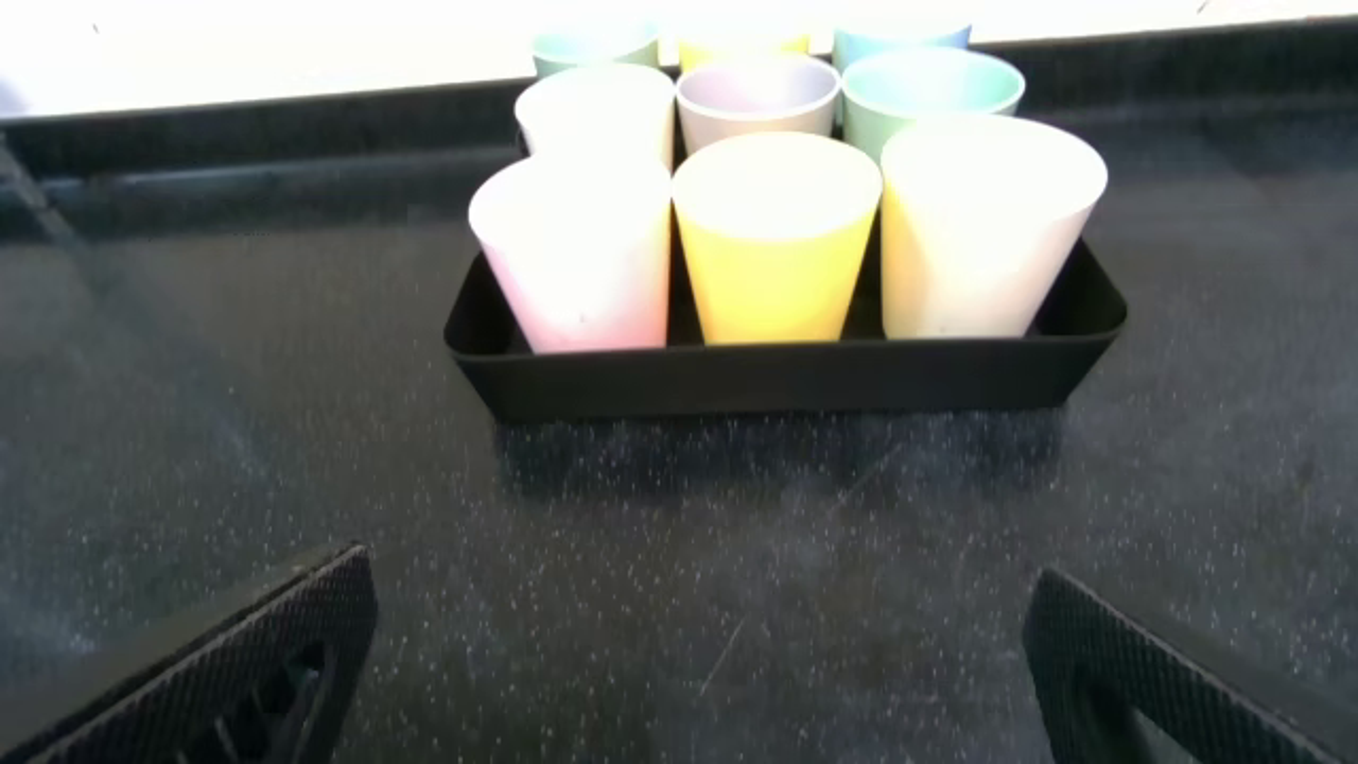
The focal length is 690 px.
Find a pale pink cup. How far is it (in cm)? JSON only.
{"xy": [567, 215], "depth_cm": 27.8}
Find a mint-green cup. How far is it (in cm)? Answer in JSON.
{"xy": [913, 83], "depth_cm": 33.9}
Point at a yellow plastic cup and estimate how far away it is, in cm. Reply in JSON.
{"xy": [775, 189], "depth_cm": 27.7}
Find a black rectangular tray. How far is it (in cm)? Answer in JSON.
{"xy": [864, 372], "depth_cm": 26.2}
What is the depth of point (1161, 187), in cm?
38.8
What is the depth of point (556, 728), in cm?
20.7
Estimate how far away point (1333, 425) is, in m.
0.261
